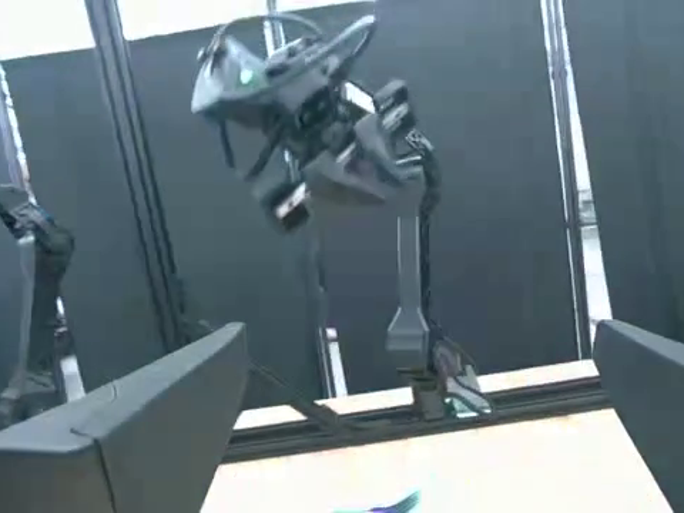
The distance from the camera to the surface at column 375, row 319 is 1.41 m.
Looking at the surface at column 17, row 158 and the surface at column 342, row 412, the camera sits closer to the surface at column 342, row 412.
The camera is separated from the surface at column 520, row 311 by 1.39 m.
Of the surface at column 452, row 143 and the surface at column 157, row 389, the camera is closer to the surface at column 157, row 389.
